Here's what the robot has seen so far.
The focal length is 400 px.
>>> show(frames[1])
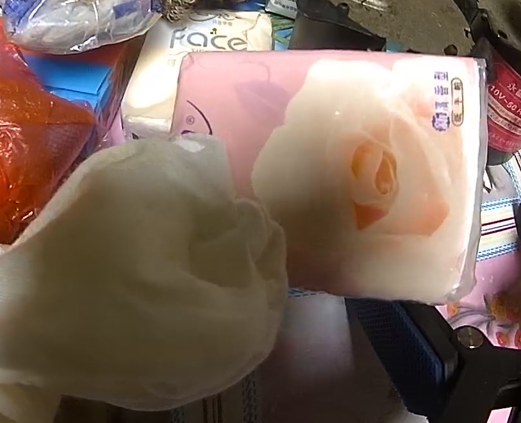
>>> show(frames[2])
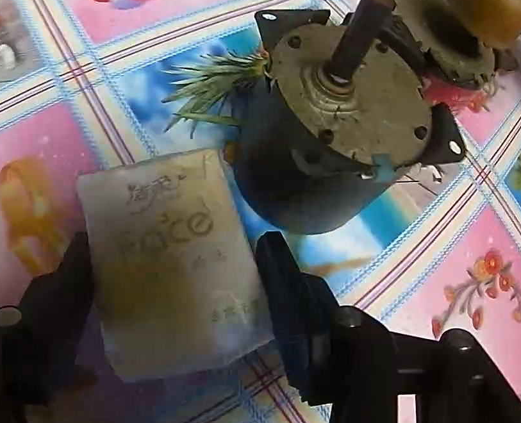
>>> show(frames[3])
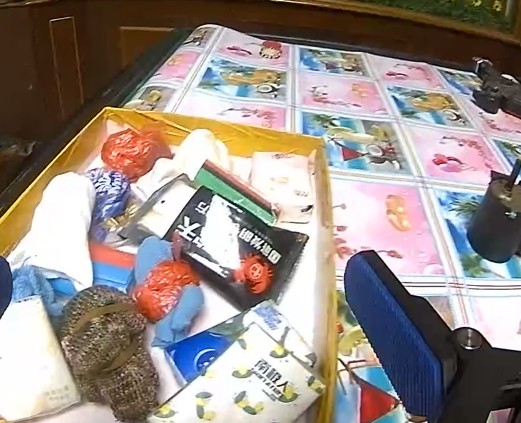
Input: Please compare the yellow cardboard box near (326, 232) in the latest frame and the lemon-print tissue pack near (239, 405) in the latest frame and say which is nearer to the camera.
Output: lemon-print tissue pack
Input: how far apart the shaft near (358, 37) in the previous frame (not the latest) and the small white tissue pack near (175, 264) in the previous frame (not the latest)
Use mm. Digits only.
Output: 73
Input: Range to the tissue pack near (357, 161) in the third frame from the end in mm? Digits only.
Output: 80
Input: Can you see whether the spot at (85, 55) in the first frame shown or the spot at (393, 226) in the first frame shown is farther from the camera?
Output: spot at (85, 55) in the first frame shown
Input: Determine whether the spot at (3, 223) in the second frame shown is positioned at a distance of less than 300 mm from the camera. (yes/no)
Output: Yes.
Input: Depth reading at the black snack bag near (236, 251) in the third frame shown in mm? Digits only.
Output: 262
